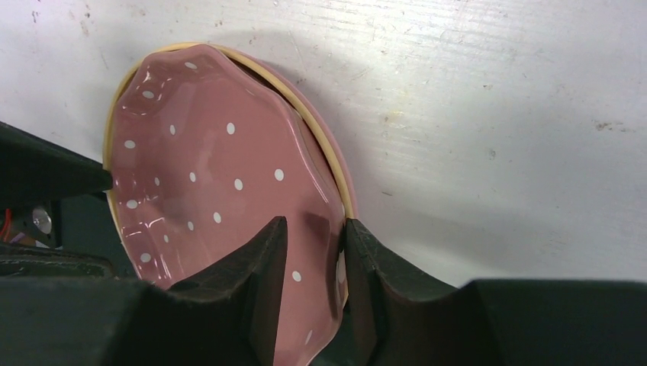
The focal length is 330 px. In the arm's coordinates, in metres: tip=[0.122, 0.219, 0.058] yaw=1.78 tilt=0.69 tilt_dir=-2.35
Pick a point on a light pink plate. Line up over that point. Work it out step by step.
Light pink plate: at (219, 163)
Spot straight below the gripper: (316, 221)
Offset right in the picture ~ -0.070 m
Offset up in the picture ~ 0.016 m
Picture right, in the arm's axes = (cos(yaw), sin(yaw)) = (cos(1.78), sin(1.78)) = (-0.208, 0.978)
Picture up, in the arm's axes = (-sin(yaw), cos(yaw)) = (-0.978, -0.208)
Move = offset right * picture right + offset up * picture up = -0.070 * (-0.208, 0.978) + 0.016 * (-0.978, -0.208) = (-0.001, -0.072) m
New position = tip + move = (0.122, 0.219) + (-0.001, -0.072) = (0.121, 0.147) m
Distance to move = sqrt((-0.001)**2 + (-0.072)**2) = 0.072 m
Lined up to begin with (within 0.02 m)? 0.072 >= 0.02, so no
